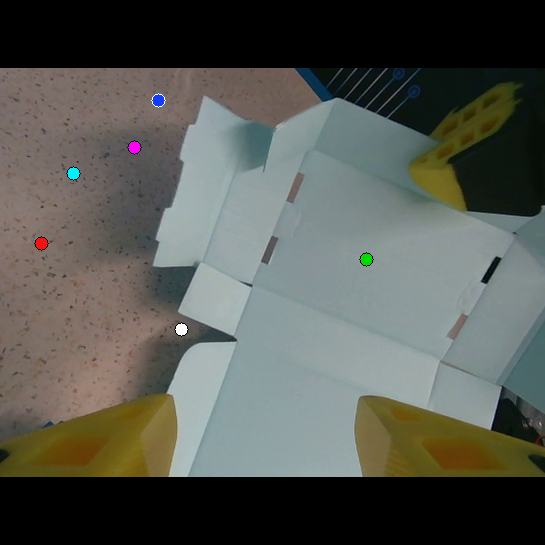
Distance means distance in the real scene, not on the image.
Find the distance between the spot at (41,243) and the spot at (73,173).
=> 2.7 inches
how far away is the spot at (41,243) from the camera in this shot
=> 9.4 inches
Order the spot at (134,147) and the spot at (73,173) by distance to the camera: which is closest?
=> the spot at (73,173)
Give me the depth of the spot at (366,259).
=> 10.0 inches
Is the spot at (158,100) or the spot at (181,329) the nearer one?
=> the spot at (181,329)
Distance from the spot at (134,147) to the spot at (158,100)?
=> 3.1 inches
